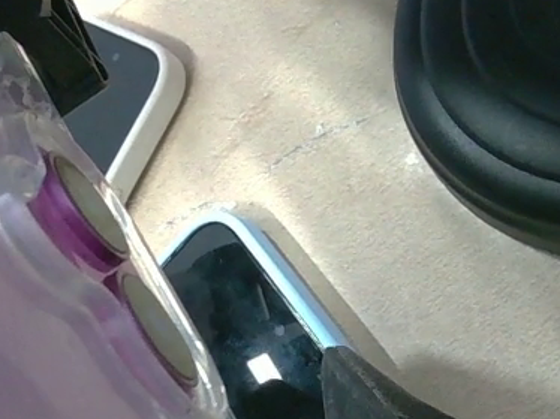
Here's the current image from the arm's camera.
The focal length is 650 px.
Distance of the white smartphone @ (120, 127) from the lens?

Approximately 216 millimeters

